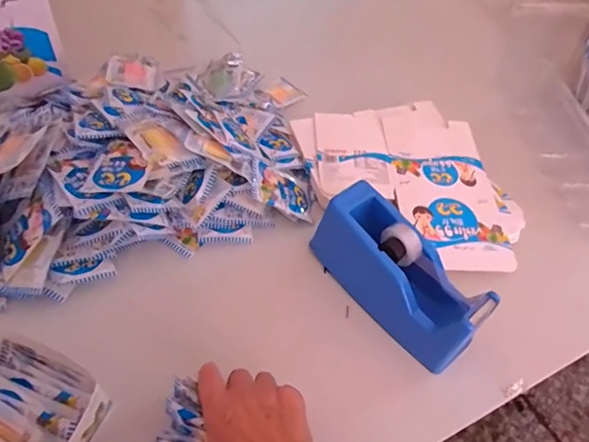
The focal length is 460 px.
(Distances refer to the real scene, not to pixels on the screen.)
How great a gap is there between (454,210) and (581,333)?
215mm

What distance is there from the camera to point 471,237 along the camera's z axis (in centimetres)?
58.6

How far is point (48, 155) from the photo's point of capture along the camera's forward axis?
49.4 centimetres

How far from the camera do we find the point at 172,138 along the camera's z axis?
1.756ft

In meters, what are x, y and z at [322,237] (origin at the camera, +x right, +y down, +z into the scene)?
(0.032, 0.020, 0.534)

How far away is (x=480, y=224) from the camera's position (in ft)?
1.964

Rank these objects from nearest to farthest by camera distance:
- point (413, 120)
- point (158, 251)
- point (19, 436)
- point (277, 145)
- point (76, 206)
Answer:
point (19, 436) → point (76, 206) → point (158, 251) → point (277, 145) → point (413, 120)

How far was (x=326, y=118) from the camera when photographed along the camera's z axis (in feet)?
2.227

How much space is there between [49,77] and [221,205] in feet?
1.122

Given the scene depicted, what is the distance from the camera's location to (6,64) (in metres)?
0.618

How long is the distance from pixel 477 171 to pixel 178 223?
41.7 cm

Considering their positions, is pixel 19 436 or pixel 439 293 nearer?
pixel 19 436

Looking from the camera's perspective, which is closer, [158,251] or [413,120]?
[158,251]

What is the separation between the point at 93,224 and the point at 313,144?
1.010 feet

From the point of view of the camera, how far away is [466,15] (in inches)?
36.21

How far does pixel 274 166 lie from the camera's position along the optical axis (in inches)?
23.64

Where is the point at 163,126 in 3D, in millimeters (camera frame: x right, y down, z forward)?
(-154, -112, 542)

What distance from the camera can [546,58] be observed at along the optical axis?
0.843 meters

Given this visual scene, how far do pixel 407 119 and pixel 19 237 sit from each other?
21.00 inches

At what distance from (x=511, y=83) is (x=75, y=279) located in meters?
0.802

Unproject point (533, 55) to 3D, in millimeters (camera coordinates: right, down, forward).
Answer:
(443, -308, 850)

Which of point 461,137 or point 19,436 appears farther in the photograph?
point 461,137

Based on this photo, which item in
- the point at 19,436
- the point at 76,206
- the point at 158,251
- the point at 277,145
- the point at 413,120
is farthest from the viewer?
the point at 413,120
